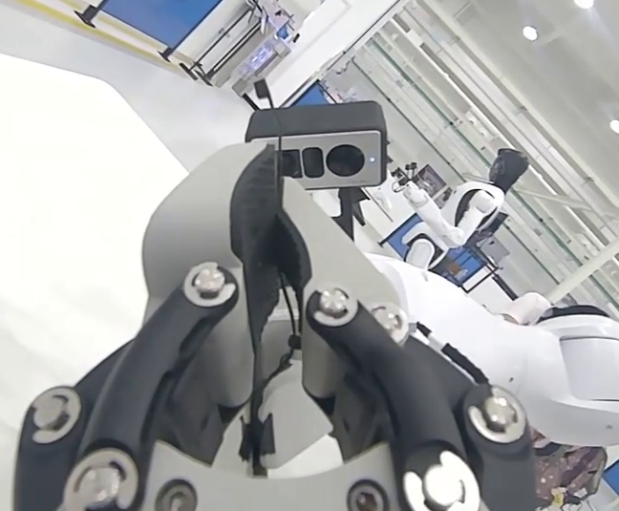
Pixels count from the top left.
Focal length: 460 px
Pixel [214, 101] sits 4.9 meters from the camera.
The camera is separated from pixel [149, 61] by 3.9 meters.
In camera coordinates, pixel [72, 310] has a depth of 0.3 meters.
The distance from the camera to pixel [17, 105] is 0.5 meters.
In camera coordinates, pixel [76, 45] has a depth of 2.7 meters.
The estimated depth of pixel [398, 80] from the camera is 5.5 meters.
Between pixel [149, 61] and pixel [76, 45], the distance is 1.3 meters.
